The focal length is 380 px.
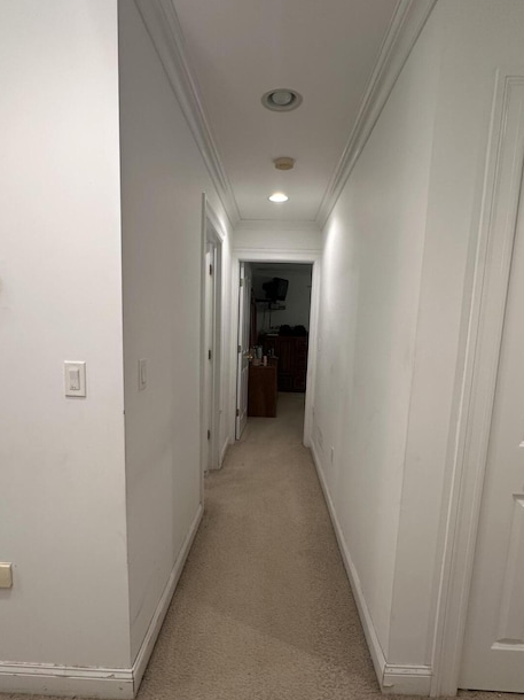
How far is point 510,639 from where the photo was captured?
4.37 feet

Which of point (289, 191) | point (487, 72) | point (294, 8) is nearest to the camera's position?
point (487, 72)

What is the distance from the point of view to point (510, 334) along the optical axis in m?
1.27

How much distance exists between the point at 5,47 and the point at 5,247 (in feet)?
1.93

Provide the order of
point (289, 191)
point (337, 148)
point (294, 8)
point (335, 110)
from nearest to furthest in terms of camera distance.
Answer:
point (294, 8), point (335, 110), point (337, 148), point (289, 191)

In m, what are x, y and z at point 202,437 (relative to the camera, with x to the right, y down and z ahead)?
(-0.42, 0.64, 2.64)

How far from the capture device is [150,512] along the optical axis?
5.01ft

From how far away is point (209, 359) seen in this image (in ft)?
10.3

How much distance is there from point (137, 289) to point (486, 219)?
3.85 ft

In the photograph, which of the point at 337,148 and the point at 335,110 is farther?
the point at 337,148

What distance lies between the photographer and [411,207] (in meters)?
1.41

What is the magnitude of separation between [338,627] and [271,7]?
2517mm

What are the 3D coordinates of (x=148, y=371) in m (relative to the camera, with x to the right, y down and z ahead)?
(-0.45, 0.09, 1.50)

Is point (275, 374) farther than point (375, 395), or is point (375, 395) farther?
point (275, 374)

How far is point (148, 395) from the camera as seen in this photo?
150 cm

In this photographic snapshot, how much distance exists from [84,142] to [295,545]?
231cm

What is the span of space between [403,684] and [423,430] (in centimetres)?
97

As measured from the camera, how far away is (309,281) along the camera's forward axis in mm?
8034

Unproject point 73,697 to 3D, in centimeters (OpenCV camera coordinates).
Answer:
(-69, 128, 128)

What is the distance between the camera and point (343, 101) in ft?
6.49

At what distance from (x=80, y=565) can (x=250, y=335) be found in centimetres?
486

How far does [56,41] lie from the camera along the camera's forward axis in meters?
1.22

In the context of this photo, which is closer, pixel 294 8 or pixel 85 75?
pixel 85 75
